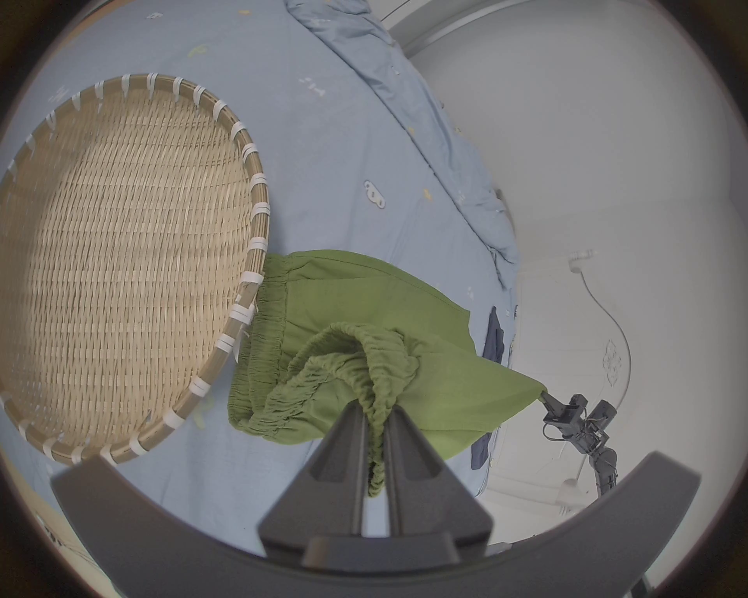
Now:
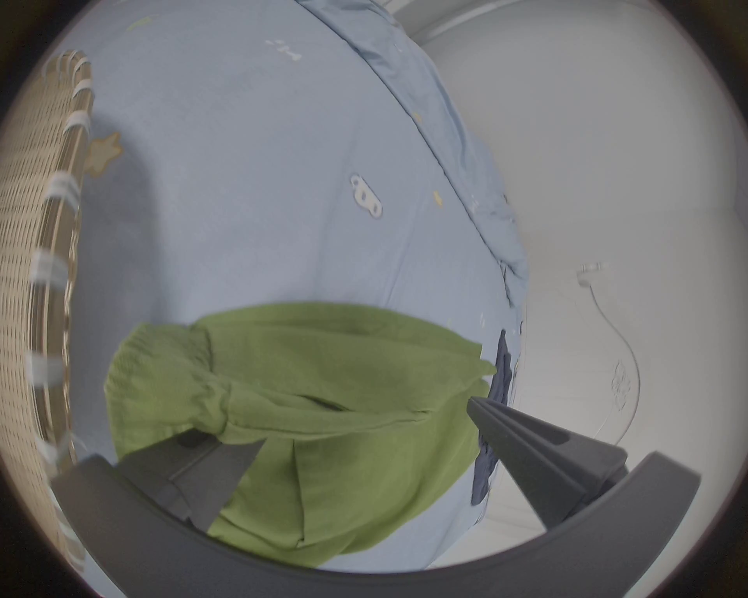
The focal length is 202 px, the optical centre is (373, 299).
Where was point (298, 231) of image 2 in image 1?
[337, 214]
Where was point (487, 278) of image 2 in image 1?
[475, 260]
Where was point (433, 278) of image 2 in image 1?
[423, 251]
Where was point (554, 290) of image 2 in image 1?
[547, 276]
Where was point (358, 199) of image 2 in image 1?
[369, 196]
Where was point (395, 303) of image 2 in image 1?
[395, 264]
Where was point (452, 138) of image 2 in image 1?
[441, 144]
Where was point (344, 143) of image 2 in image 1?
[359, 159]
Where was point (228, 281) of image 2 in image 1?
[303, 238]
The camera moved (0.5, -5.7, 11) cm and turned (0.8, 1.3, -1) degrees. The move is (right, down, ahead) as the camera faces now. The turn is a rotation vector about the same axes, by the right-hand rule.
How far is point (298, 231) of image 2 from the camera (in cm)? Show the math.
Match in image 1: (337, 214)
Lens distortion: small
Corrected for the turn = (337, 214) rotated by (-0.8, -1.3, 1) degrees = (334, 216)
Shift in x = 334 - 298 = 36 px
Pixels from centre = 334 - 373 = -39 px
Depth = (focal length * move right - pixels from centre * move ahead) / shift = (202 * 0.5 - (-39) * 11) / 36 = (101 - (-429)) / 36 = 530 / 36 = 14.7 cm
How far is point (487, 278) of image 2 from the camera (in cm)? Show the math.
Match in image 1: (475, 260)
Lens distortion: too large to triangulate
Depth by eye: about 52.8 cm
